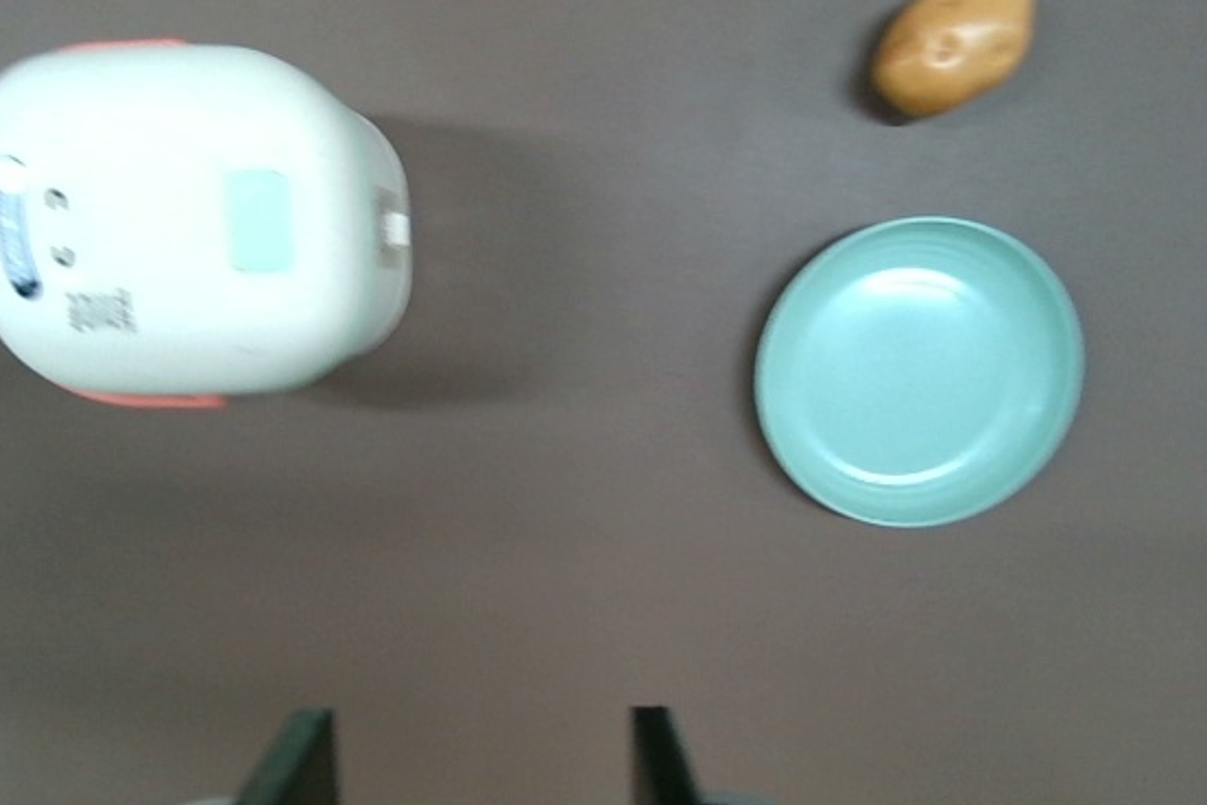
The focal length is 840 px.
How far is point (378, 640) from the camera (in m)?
0.61
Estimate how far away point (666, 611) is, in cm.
59.5
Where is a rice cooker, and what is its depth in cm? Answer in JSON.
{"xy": [184, 223], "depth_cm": 38.1}
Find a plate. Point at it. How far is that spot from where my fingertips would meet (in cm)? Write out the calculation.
Where the fingertips would meet: pixel (489, 722), depth ≈ 15.5 cm
Plate: pixel (919, 369), depth ≈ 54.1 cm
Ahead = object depth − fingertip depth = 54.1 − 15.5 = 38.6 cm
Right of the fingertips ≈ 25.3 cm
Down from the fingertips ≈ -9.4 cm
Total distance = √(ahead² + right² + down²) = √(38.6² + 25.3² + (-9.4)²) = 47.1 cm
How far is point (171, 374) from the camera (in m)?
0.41
